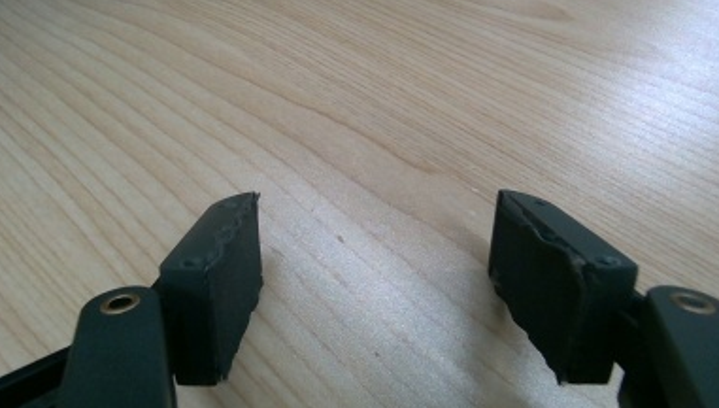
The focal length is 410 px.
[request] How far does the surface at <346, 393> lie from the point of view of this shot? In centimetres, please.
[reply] I'd estimate 9.8 centimetres.
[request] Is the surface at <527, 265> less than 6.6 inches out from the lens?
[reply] Yes
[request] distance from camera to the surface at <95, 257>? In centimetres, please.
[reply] About 11.5 centimetres from the camera.
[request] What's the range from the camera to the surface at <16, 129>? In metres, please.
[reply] That's 0.138 metres.
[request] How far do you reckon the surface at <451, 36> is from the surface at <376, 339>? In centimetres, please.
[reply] About 11.8 centimetres, straight-line.
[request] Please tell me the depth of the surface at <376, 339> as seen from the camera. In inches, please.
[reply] I'd say 4.1 inches.
